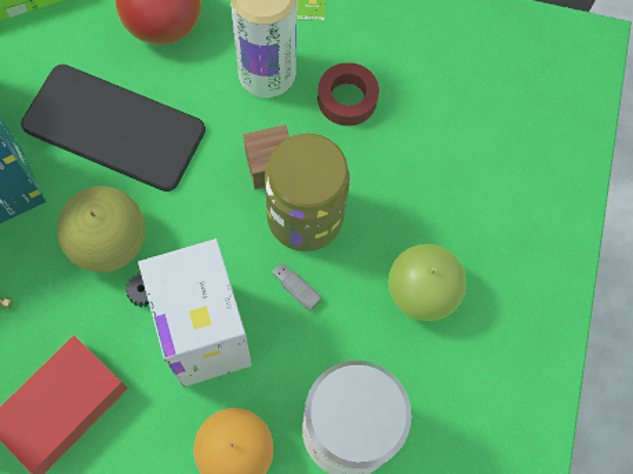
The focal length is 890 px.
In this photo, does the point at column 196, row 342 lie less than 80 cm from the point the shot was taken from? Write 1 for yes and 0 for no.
1
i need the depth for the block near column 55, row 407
69.2 cm
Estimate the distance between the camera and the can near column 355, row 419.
62.0 cm
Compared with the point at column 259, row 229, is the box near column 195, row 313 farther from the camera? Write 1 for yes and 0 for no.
0
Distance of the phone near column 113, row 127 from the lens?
79.5 cm
